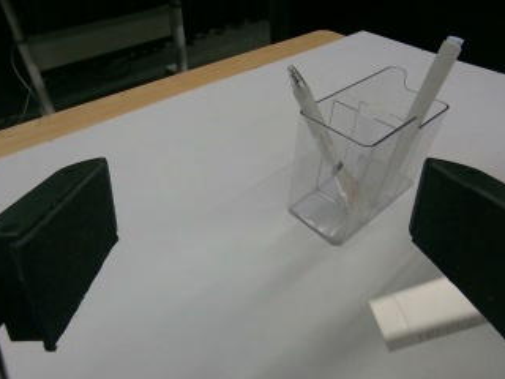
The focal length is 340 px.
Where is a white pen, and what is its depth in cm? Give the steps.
Location: (343, 177)
Endpoints: (289, 66), (352, 198)
Size in the image = √((352 − 289)² + (198 − 66)²) = 146 px
Real size ≈ 10.5 cm
Distance from the camera = focal length × real size / size in the image = 340 × 10.5 / 146 = 24.5 cm
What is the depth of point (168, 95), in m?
0.52
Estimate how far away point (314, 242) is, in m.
0.29
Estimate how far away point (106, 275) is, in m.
0.27
